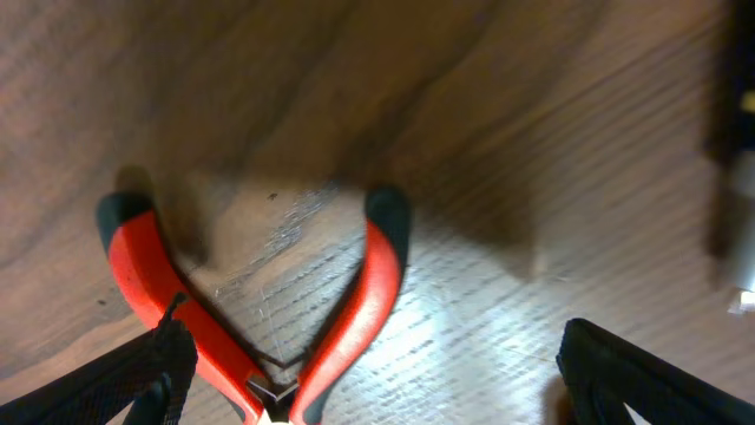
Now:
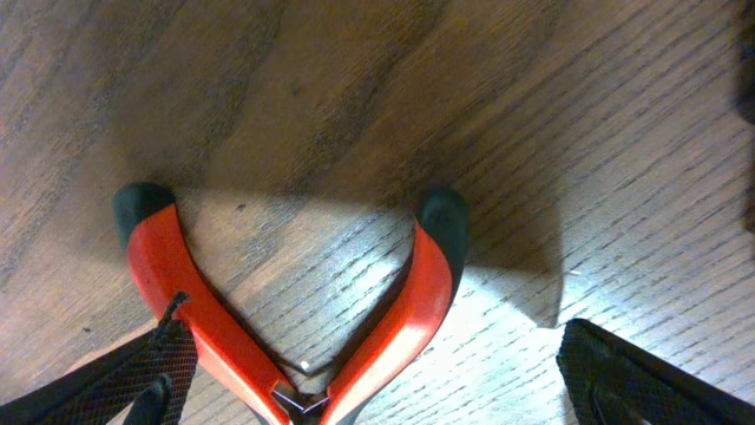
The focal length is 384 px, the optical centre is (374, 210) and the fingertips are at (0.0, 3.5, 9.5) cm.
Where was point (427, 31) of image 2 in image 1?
[458, 59]
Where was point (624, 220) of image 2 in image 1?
[608, 236]
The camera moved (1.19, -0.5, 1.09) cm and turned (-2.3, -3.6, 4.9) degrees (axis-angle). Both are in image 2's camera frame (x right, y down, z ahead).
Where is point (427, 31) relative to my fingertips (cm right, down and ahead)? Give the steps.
Match in image 1: (458, 59)
Lens distortion: small
Without the rotation = (458, 59) rotated by (2.3, 3.6, -4.9) degrees = (471, 31)
Disparity in x = 471 - 427 = 44 px
Pixels from centre = 471 - 374 = 97 px
Depth = (focal length * move right - pixels from centre * move ahead) / disparity = (384 * 1.19 - 97 * 1.09) / 44 = (456.96 - 105.73) / 44 = 351.23 / 44 = 8.0 cm
Right of the camera = (x - centre x) * depth / focal length = (427 - 374) * 8.0 / 384 = 1.1 cm
Down from the camera = (y - centre y) * depth / focal length = (31 - 210) * 8.0 / 384 = -3.7 cm
From the fingertips = (right, down, depth) - fingertips = (1.1, -3.7, 8.0) - (0.0, 3.5, 9.5) = (1.1, -7.2, -1.5) cm
Between the fingers? no
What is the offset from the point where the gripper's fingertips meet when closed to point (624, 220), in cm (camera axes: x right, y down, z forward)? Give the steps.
Match in image 1: (608, 236)
Lens distortion: small
Without the rotation = (608, 236) rotated by (2.3, 3.6, -4.9) degrees = (643, 199)
Disparity in y = 199 - 220 = -21 px
Pixels from centre = 199 - 210 = -11 px
Depth = (focal length * move down - pixels from centre * move ahead) / disparity = (384 * (-0.5) - (-11) * 1.09) / (-21) = (-192 - (-11.99)) / (-21) = -180.01 / (-21) = 8.6 cm
Right of the camera = (x - centre x) * depth / focal length = (624 - 374) * 8.6 / 384 = 5.6 cm
Down from the camera = (y - centre y) * depth / focal length = (220 - 210) * 8.6 / 384 = 0.2 cm
From the fingertips = (right, down, depth) - fingertips = (5.6, 0.2, 8.6) - (0.0, 3.5, 9.5) = (5.6, -3.3, -0.9) cm
Between the fingers? no
